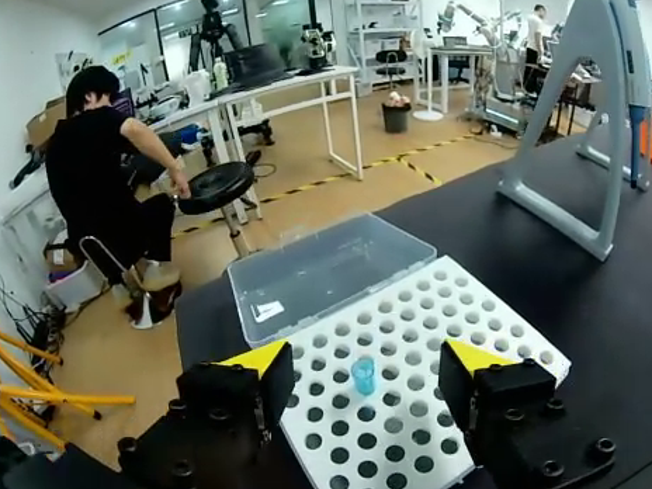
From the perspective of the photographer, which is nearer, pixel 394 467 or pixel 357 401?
pixel 394 467

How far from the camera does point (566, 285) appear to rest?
206mm

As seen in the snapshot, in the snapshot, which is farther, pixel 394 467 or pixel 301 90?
pixel 301 90

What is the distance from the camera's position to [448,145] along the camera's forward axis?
2214 mm

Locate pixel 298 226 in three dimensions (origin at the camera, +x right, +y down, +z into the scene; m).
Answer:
(-0.153, -0.096, 1.658)

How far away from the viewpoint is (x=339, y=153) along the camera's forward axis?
7.635 ft

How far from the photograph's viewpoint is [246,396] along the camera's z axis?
0.075 meters

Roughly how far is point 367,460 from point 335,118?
3.323 m

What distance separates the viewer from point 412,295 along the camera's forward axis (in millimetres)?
158

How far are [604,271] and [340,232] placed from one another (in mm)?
275

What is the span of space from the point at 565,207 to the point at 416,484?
0.366 metres

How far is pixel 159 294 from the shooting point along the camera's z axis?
52.06 inches

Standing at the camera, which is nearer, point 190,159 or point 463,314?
point 463,314

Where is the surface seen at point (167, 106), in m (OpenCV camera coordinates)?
(-0.827, -0.681, 1.246)

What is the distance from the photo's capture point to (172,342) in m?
1.181

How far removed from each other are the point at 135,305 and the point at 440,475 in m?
1.661

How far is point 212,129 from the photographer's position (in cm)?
136.6
